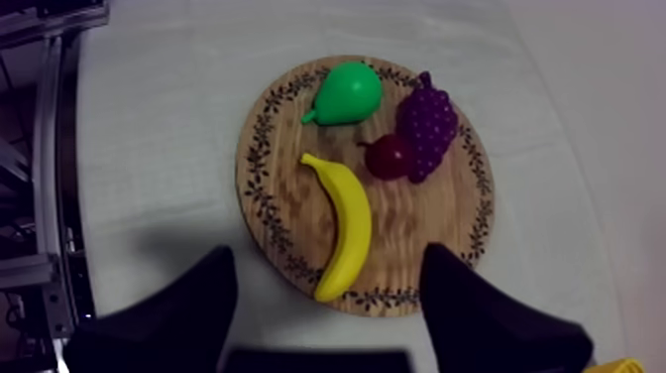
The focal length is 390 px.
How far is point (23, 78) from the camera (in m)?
0.317
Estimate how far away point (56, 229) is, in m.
0.293
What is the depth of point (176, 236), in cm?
33.6
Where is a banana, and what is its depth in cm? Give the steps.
Position in the image: (347, 223)
Endpoints: (334, 163), (346, 290)
Size in pixels = √((346 - 334)² + (290 - 163)²) = 128 px
Physical size ≈ 12.5 cm
Depth = focal length · physical size / size in pixels = 390 · 12.5 / 128 = 38.1 cm
